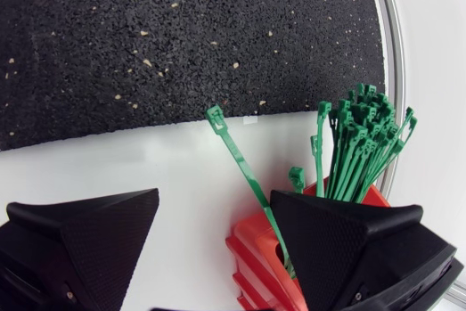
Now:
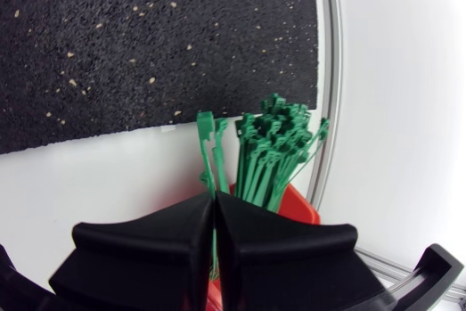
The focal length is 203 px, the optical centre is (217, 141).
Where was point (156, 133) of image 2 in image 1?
[238, 124]
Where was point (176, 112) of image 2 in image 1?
[261, 102]
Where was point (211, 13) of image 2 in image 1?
[286, 1]
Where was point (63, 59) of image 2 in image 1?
[136, 37]
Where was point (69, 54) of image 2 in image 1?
[143, 33]
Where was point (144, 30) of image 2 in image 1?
[224, 13]
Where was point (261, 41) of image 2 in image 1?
[334, 32]
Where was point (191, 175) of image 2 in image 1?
[270, 173]
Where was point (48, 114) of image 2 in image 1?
[117, 96]
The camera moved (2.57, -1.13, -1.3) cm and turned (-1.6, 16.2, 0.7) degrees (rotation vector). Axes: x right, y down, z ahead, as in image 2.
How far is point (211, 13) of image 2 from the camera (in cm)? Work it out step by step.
Match in image 1: (286, 1)
Lens distortion: too large to triangulate
Depth by eye ≈ 17.1 cm
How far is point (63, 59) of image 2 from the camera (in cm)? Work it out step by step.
Match in image 1: (136, 37)
Lens distortion: too large to triangulate
Depth by eye ≈ 10.3 cm
